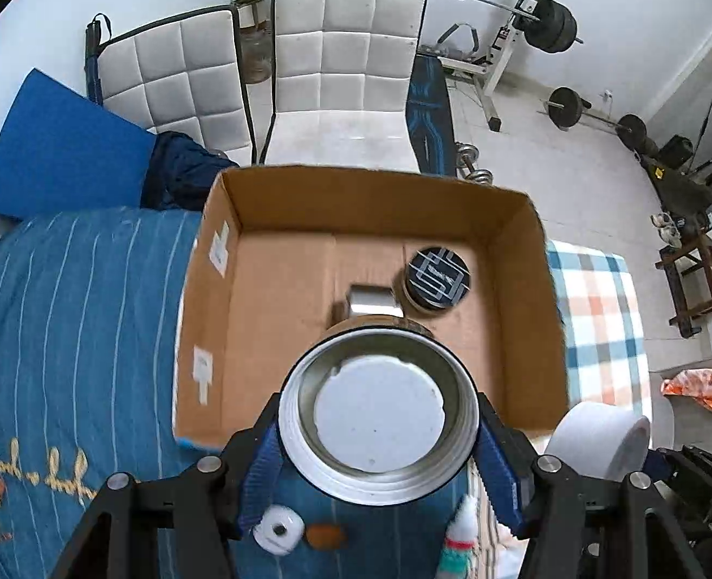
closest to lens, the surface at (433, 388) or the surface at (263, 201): the surface at (433, 388)
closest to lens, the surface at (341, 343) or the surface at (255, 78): the surface at (341, 343)
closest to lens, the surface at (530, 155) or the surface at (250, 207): the surface at (250, 207)
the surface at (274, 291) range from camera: 357mm
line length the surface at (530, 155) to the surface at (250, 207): 1654mm
